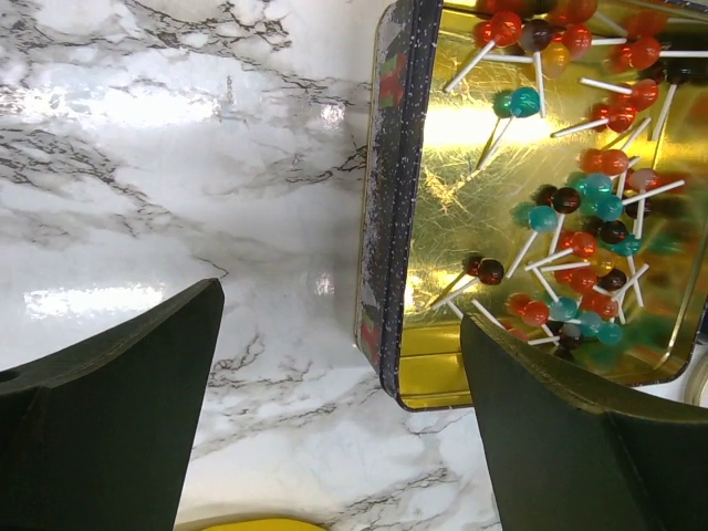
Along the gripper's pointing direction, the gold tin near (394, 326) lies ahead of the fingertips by 12 millimeters.
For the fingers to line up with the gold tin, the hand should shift 21 millimeters right.
